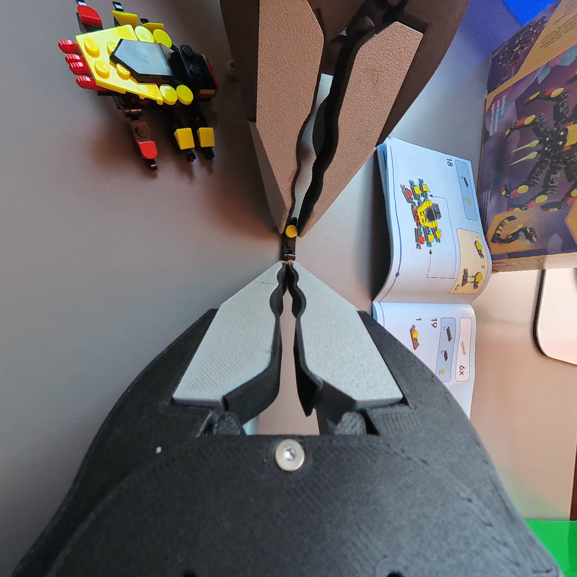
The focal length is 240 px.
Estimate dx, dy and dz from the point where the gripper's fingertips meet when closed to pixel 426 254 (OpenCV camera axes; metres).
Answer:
(0.100, -0.011, 0.022)

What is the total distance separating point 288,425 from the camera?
0.529ft

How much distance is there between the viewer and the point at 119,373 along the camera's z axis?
131mm

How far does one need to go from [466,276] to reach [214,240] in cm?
19.1

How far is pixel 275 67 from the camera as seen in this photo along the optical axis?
3.72 inches

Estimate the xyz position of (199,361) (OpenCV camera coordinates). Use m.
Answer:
(-0.027, 0.022, 0.075)

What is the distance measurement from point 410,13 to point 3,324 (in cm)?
21.9

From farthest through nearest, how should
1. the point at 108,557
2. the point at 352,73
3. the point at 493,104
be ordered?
the point at 493,104, the point at 352,73, the point at 108,557

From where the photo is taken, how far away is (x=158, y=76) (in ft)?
0.367

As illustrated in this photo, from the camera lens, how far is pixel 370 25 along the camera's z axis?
102mm

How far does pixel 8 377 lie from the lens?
0.381 feet

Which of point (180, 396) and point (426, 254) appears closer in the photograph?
point (180, 396)

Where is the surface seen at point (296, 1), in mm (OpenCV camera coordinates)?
(3, -99, 84)

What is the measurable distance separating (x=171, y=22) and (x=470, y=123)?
0.244 m

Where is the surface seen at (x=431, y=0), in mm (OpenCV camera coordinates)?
(52, -105, 89)

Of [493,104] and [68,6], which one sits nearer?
[68,6]

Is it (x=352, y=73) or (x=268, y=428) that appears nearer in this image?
(x=352, y=73)

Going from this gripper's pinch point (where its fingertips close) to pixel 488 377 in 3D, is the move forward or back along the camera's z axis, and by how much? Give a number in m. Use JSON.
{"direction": "forward", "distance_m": 0.071}

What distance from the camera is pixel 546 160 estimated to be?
173 millimetres

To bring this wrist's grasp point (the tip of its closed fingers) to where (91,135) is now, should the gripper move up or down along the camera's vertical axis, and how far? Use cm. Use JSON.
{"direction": "up", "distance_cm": 6.6}

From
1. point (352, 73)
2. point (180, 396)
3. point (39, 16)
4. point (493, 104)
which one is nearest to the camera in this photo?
point (180, 396)

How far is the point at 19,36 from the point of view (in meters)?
0.118

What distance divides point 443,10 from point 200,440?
16.2 centimetres

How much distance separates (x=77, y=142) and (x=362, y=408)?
178 mm

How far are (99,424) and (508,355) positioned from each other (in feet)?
1.077

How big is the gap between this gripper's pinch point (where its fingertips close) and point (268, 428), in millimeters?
106

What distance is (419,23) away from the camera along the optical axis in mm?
92
